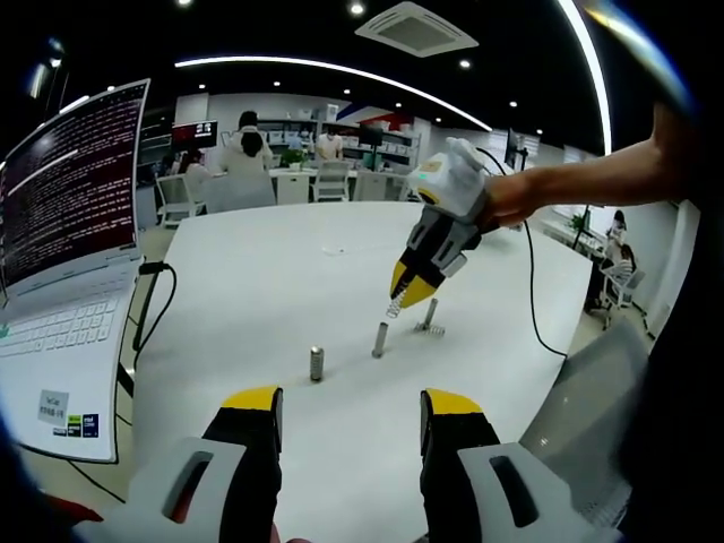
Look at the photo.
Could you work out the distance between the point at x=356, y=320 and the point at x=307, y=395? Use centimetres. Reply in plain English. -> Straight-line distance, the point at x=356, y=320 to the point at x=307, y=395: 16.8 cm.
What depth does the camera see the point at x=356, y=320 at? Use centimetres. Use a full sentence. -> The distance from the camera to the point at x=356, y=320 is 40.4 cm.
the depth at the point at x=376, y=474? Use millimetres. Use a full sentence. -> The point at x=376, y=474 lies at roughly 185 mm from the camera.
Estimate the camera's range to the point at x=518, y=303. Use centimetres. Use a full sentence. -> The distance from the camera to the point at x=518, y=303 is 50.3 cm.
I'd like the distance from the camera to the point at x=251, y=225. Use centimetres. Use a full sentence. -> Relative to the camera, the point at x=251, y=225 sits at a depth of 79.8 cm.
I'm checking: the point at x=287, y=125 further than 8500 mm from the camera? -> no
